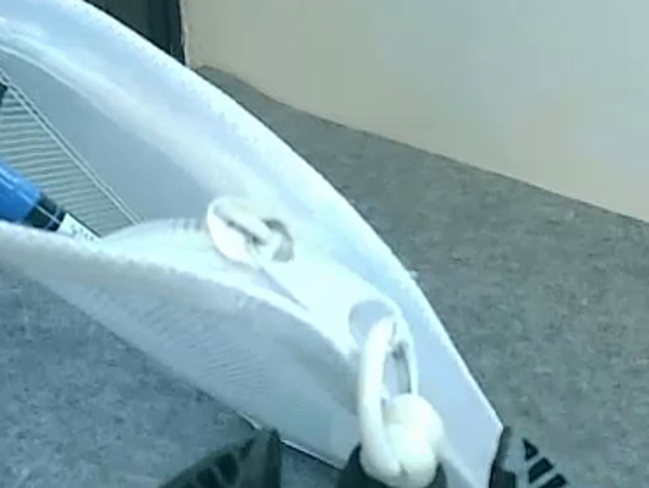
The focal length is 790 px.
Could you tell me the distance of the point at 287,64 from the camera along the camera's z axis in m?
0.689

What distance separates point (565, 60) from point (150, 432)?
1.132 feet

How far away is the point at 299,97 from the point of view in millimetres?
688

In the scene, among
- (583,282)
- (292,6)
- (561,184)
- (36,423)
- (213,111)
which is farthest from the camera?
(292,6)

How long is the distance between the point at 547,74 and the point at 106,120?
40.8 centimetres

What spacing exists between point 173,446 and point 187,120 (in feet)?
0.625

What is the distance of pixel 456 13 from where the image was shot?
0.550m

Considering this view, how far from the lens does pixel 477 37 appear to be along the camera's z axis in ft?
1.782

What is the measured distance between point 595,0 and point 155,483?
37.1cm

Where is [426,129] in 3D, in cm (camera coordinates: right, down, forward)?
(7.6, -8.5, 59.8)

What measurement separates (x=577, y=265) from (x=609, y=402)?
0.400 ft

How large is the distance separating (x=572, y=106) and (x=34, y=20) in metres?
0.411

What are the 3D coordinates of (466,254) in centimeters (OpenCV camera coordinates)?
(8.2, 0.6, 45.3)

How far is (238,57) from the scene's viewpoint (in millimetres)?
733

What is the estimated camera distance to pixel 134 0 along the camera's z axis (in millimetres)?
741

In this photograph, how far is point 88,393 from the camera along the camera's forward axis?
0.338 metres

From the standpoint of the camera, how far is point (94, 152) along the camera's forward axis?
0.555ft

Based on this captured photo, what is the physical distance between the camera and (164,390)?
340 mm

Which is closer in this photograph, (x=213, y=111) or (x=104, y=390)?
(x=213, y=111)

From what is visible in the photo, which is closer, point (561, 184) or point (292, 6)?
point (561, 184)

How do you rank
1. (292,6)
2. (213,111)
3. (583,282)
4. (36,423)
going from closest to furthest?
(213,111) → (36,423) → (583,282) → (292,6)

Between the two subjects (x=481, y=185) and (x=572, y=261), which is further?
(x=481, y=185)

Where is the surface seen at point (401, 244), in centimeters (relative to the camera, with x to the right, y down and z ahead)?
(4.6, 0.0, 46.6)
